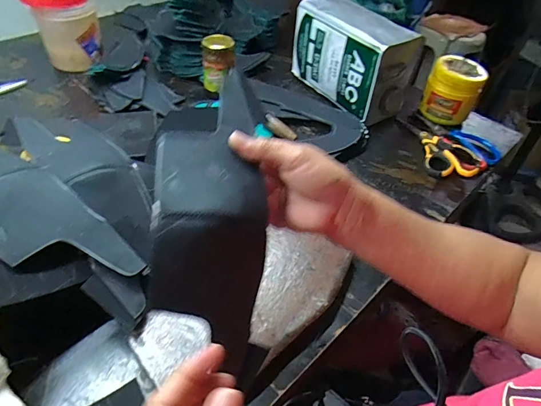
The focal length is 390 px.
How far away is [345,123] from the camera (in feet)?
2.249

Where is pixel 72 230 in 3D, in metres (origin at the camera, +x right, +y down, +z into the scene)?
(-0.201, 0.028, 0.390)

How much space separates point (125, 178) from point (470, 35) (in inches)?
58.75

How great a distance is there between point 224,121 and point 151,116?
0.401 meters

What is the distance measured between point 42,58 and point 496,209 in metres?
1.587

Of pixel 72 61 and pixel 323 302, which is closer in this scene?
pixel 323 302

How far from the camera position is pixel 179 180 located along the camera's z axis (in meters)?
0.284

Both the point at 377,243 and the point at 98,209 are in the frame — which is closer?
the point at 377,243

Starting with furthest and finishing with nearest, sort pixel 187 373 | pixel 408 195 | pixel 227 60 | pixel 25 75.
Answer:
1. pixel 25 75
2. pixel 227 60
3. pixel 408 195
4. pixel 187 373

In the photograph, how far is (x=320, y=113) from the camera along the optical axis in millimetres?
705

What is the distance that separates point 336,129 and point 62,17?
56.6 centimetres

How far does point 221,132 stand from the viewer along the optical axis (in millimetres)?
330

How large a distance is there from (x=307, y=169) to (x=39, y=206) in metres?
0.271

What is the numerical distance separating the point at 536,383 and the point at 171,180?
27.1 cm

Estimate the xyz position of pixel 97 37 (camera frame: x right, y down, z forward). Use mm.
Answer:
(-361, -346, 804)

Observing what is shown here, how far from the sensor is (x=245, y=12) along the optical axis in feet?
3.037

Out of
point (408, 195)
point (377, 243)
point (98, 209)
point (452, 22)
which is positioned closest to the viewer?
point (377, 243)

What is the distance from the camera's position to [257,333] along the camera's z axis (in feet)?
1.326

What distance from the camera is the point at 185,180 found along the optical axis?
0.286 meters

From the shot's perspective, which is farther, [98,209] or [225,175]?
[98,209]

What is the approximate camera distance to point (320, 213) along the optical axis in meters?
0.332

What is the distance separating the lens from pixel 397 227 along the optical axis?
0.343 metres

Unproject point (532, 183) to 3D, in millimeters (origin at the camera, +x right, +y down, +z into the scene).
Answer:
(1089, -82, 1603)
